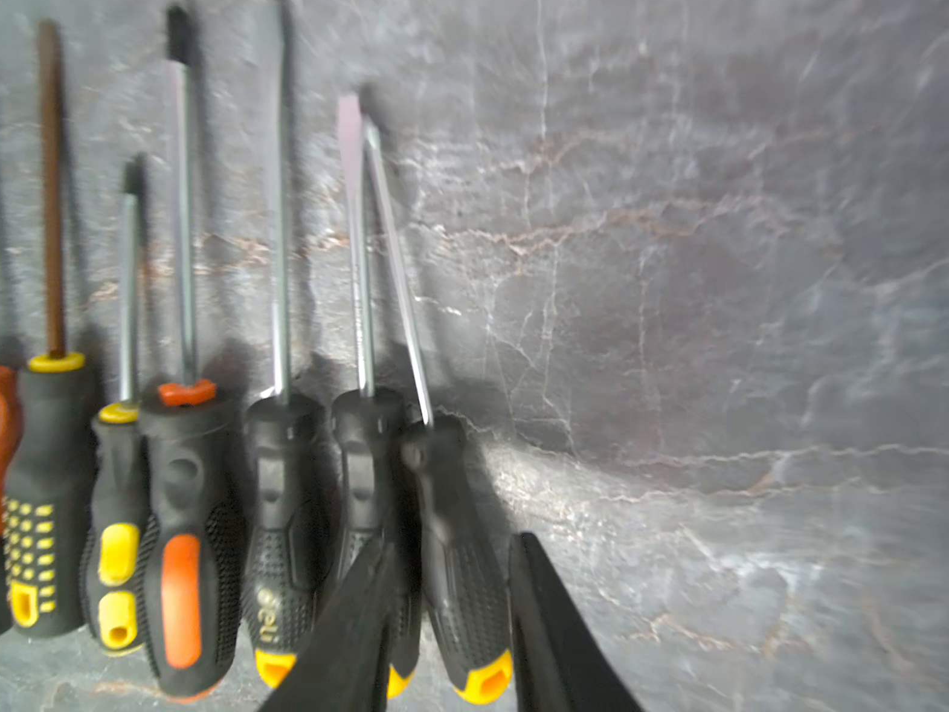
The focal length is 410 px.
Operator: Guess how far the end screwdriver at <441, 477> is from the lens.
Robot: 4 inches
